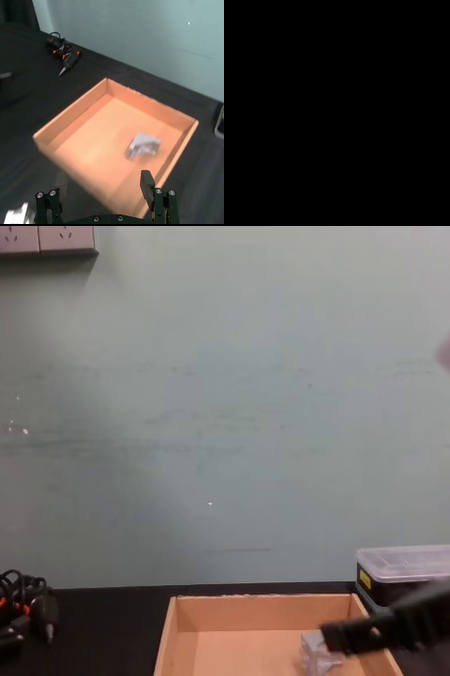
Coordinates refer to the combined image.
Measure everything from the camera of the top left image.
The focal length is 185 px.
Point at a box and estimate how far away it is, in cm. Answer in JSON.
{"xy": [67, 122], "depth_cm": 35.7}
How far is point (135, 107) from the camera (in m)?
0.392
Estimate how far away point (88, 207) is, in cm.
26.2
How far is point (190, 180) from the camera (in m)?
0.285
